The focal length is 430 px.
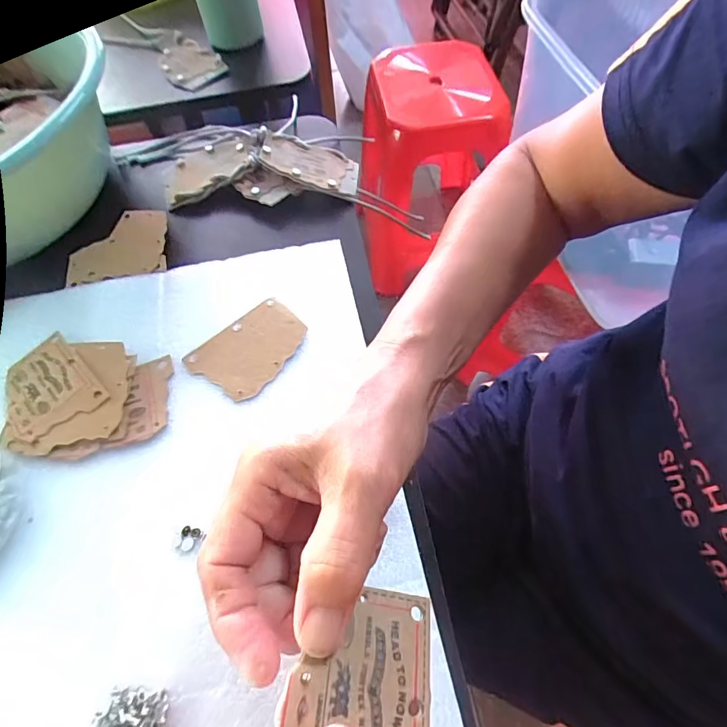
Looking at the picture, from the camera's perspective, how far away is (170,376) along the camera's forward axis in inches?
11.49

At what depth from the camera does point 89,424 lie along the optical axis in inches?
10.71

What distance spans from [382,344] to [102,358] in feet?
0.679

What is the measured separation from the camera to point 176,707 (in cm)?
20.5

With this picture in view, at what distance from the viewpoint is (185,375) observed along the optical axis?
11.46 inches

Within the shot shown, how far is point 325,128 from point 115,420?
0.353 metres

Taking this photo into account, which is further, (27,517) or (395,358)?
(27,517)

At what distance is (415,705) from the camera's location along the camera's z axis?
0.513 ft

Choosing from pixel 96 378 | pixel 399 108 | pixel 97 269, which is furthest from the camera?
pixel 399 108

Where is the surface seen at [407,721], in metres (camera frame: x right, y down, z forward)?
(0.016, 0.126, 0.152)

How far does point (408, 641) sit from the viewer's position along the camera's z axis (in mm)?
168

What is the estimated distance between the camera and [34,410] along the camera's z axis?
0.279m

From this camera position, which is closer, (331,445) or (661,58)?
(331,445)

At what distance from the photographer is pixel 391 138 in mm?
986

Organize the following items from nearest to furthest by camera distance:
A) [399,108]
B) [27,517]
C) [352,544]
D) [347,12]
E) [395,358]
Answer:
[352,544], [395,358], [27,517], [399,108], [347,12]

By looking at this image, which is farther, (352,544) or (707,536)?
(707,536)

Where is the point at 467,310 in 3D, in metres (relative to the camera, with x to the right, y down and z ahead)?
(0.060, -0.030, 0.250)

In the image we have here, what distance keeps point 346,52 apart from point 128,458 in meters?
1.983

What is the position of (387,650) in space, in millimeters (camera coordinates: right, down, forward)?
(9, 109, 163)

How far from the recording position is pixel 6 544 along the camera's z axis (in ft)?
0.793

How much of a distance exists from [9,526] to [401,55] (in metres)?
1.223

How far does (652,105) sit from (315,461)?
0.238 metres

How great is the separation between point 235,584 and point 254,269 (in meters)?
0.234
